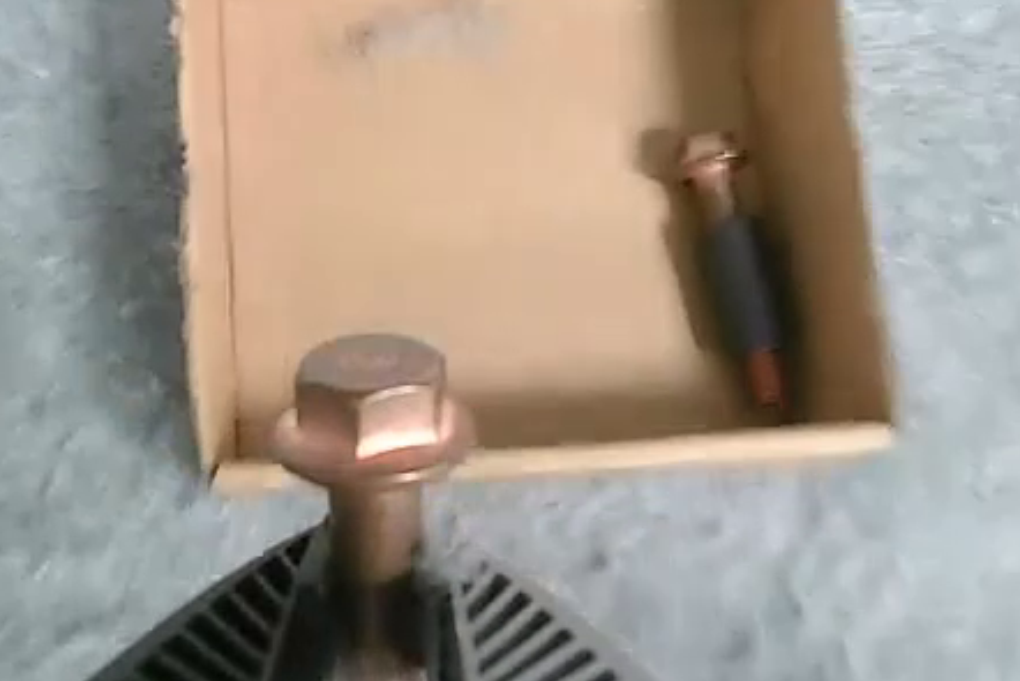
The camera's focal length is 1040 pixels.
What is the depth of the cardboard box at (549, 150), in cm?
24.8
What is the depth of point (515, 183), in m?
0.284
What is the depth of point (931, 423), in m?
0.278
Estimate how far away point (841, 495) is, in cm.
27.4
